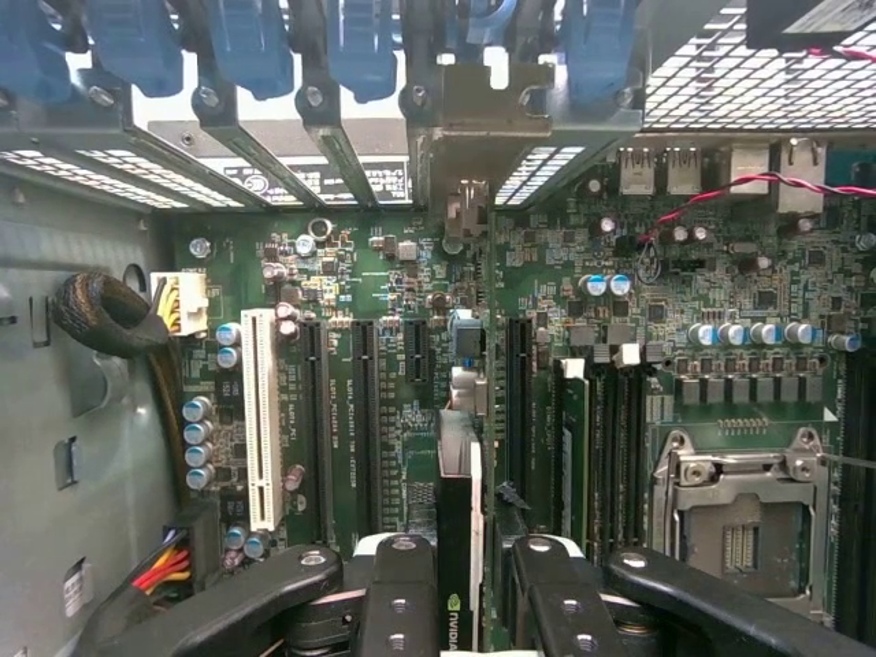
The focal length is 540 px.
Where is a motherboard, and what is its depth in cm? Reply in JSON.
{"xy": [646, 375], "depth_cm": 21.5}
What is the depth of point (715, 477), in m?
0.222
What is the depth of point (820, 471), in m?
0.225
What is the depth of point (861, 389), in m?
0.224
